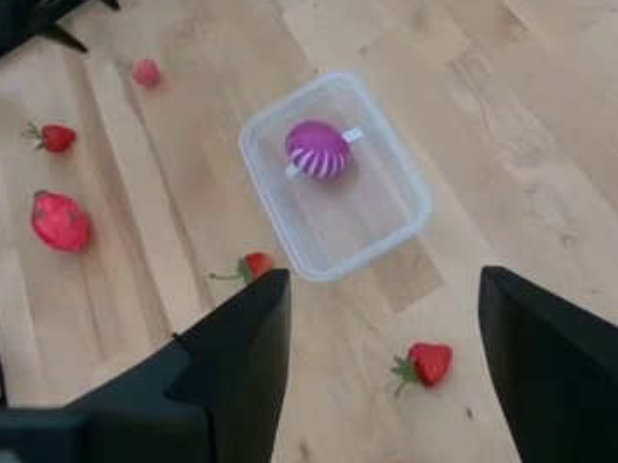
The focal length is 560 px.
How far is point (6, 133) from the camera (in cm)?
68.6
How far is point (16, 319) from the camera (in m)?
0.573
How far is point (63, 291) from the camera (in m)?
0.568
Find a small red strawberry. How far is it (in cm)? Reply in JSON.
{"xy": [54, 138], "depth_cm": 62.7}
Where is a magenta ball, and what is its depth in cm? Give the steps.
Location: (317, 148)
Endpoints: (295, 127), (339, 171)
Apparent span = √((339 - 295)² + (171 - 127)²) = 62 px
True span ≈ 5.5 cm
Depth = focal length · true span / apparent span = 560 · 5.5 / 62 = 49.7 cm
